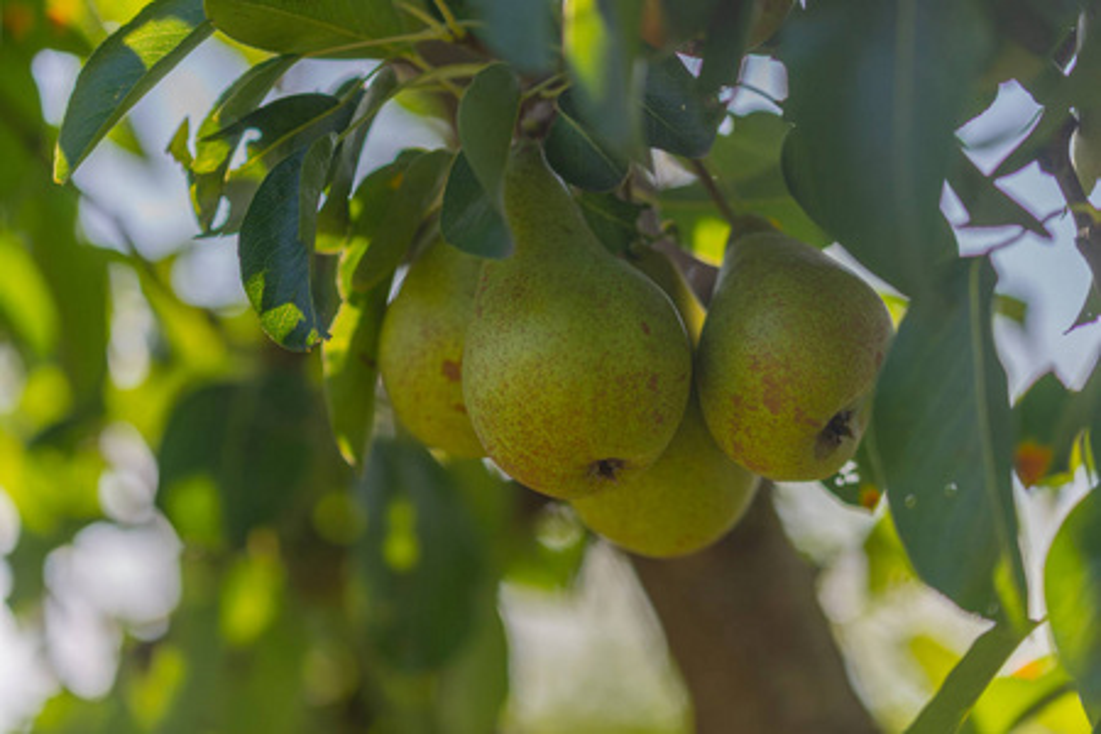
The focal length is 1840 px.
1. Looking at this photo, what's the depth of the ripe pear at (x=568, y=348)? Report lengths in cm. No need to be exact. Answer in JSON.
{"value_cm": 50}
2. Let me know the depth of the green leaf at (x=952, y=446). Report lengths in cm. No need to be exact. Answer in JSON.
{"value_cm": 48}
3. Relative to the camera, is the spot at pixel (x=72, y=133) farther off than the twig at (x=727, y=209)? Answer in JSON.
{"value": false}
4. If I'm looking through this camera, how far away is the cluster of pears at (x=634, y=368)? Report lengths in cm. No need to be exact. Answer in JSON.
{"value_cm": 50}
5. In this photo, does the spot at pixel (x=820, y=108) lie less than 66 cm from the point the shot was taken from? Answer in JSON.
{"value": true}
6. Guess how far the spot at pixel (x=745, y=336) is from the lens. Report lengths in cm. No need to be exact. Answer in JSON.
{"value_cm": 52}
